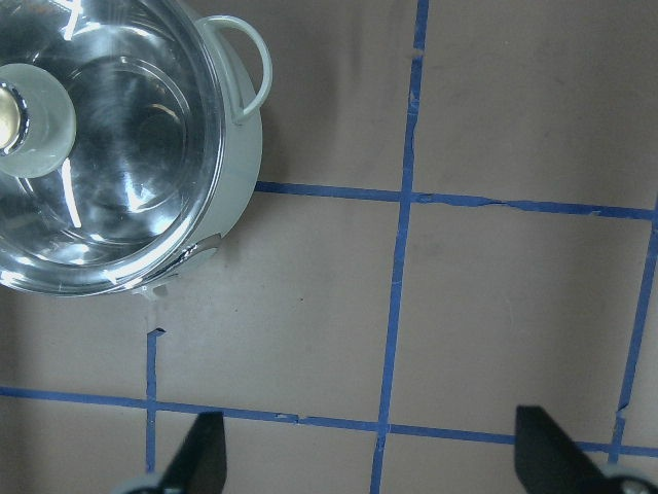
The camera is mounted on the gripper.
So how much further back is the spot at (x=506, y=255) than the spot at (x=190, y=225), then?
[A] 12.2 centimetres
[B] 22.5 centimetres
[A] 12.2 centimetres
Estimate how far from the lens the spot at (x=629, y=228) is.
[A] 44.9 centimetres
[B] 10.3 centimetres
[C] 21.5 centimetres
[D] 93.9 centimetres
[A] 44.9 centimetres
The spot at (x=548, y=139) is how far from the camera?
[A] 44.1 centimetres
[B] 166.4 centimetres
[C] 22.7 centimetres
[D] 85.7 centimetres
[A] 44.1 centimetres
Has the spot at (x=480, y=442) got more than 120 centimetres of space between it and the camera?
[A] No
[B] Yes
[A] No
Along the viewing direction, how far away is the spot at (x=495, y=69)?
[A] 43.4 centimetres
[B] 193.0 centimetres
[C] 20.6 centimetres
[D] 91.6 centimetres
[A] 43.4 centimetres
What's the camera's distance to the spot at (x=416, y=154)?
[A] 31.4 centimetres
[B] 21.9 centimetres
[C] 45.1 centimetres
[C] 45.1 centimetres
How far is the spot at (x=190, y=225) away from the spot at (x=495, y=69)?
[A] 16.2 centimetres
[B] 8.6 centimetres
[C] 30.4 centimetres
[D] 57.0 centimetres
[C] 30.4 centimetres
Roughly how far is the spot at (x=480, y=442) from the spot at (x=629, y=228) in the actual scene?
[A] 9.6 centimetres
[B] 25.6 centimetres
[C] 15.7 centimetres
[B] 25.6 centimetres
